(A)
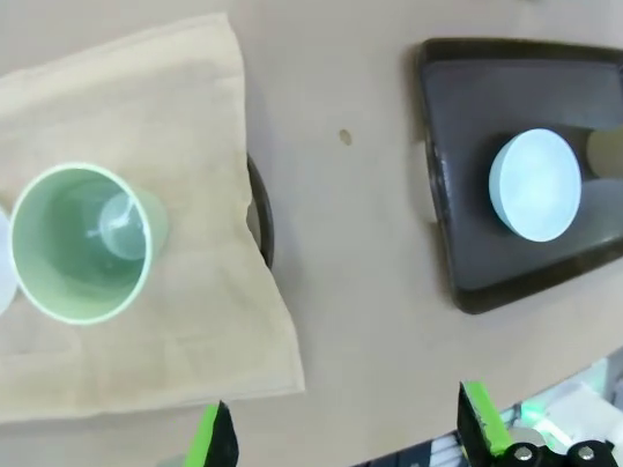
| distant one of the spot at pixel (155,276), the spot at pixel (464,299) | spot at pixel (464,299) |
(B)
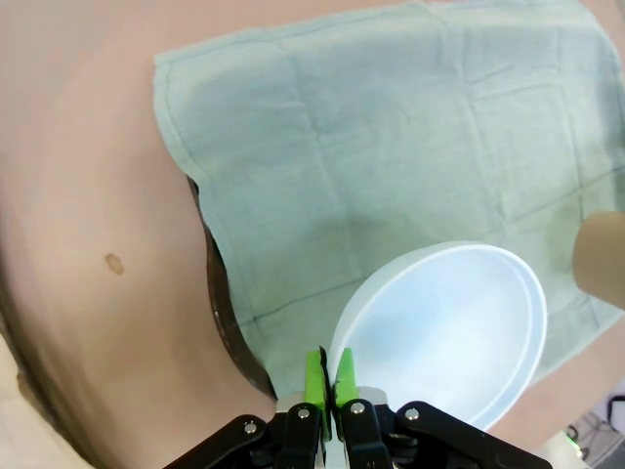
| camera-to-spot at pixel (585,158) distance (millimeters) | 274 |
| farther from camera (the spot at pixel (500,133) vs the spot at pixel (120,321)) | spot at pixel (500,133) |
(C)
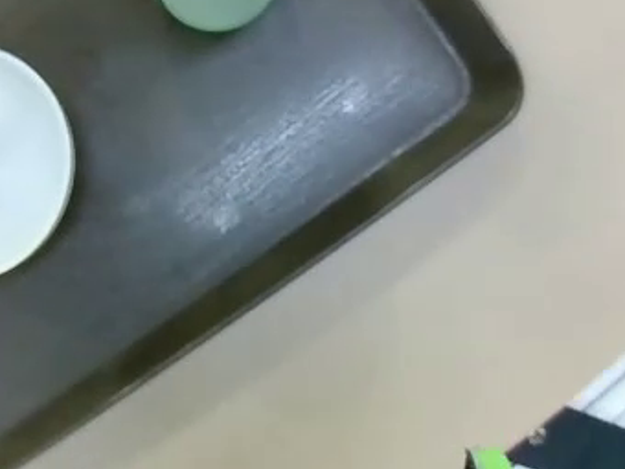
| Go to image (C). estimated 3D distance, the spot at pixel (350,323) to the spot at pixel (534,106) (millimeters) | 174 |
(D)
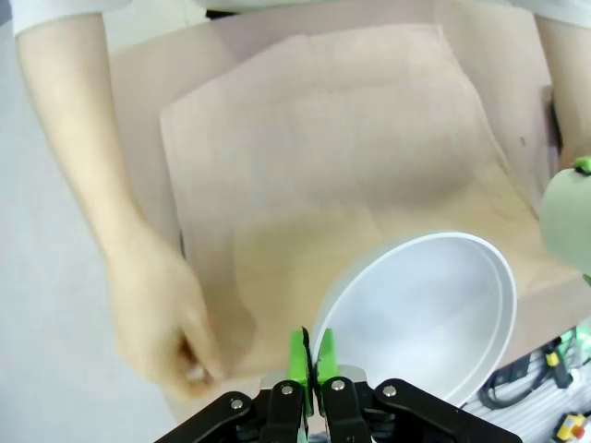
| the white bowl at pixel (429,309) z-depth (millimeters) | 171 |
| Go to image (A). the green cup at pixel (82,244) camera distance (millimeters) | 302 |
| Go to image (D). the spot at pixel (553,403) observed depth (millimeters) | 649 |
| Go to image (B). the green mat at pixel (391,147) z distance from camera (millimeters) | 230 |
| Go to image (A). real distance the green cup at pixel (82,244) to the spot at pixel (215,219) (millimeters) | 120 |
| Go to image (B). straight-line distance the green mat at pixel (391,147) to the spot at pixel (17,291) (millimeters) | 281 |
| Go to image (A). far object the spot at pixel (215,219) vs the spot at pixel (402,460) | spot at pixel (402,460) |
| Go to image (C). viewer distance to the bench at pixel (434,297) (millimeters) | 385 |
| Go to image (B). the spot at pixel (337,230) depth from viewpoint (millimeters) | 232 |
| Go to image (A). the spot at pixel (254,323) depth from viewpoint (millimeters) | 379 |
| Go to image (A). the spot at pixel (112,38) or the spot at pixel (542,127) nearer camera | spot at pixel (112,38) |
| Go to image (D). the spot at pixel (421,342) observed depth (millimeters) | 175 |
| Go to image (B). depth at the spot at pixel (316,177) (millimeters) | 223 |
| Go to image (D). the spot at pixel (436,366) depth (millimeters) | 173 |
